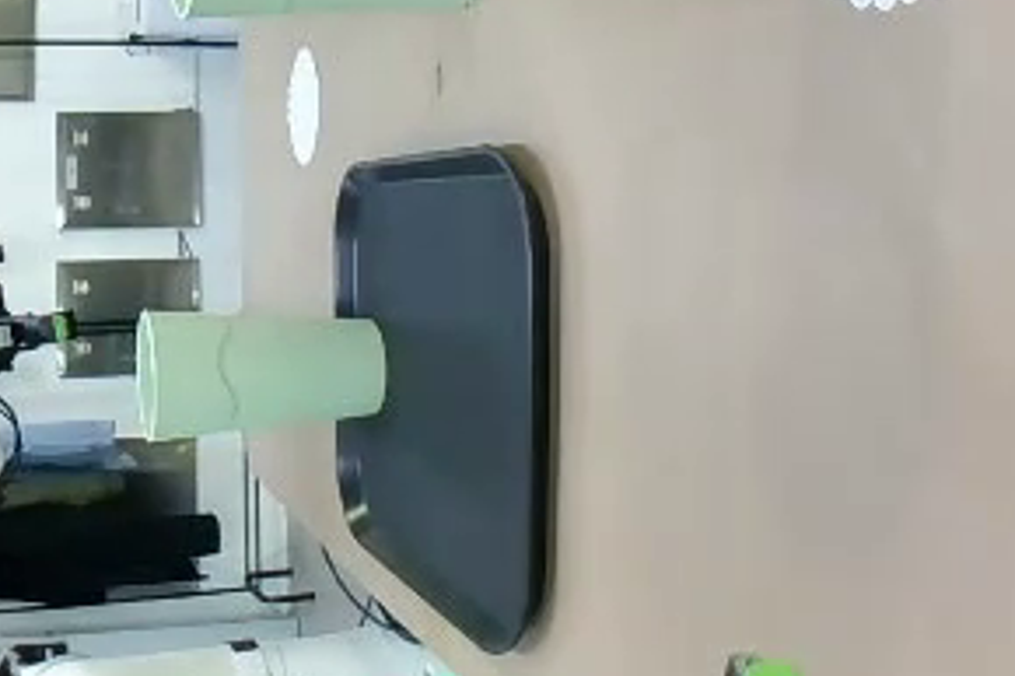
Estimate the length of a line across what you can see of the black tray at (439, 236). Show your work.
Actual span ≈ 26.3 cm
Edge pixels: (439, 156), (446, 618)
Span in the image = √((446 − 439)² + (618 − 156)²) = 462 px
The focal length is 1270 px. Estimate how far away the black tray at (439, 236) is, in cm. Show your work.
Distance = focal length × actual span ÷ span in the image = 1270 × 26.3 ÷ 462 = 72.3 cm
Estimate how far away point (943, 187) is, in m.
0.339
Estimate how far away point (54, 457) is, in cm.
432.2
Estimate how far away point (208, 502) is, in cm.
450.4
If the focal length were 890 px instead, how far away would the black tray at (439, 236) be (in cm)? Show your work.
Distance = focal length × actual span ÷ span in the image = 890 × 26.3 ÷ 462 = 50.7 cm
